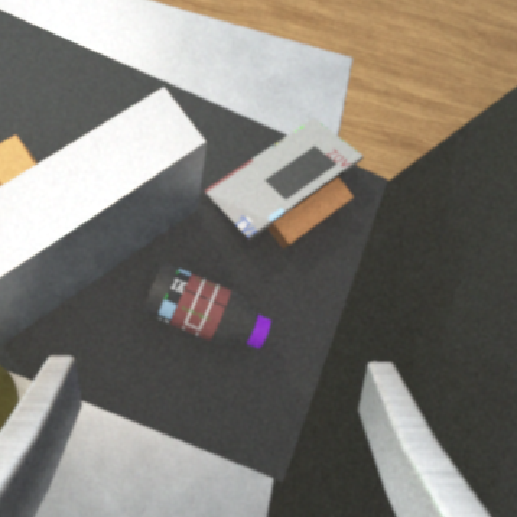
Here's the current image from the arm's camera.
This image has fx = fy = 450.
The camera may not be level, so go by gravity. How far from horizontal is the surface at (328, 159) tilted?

About 24°.

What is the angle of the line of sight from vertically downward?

About 14°.

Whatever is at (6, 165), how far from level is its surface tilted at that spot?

About 0°.

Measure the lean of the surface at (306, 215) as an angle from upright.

About 90°.

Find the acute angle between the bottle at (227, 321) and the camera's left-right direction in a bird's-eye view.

About 22°.

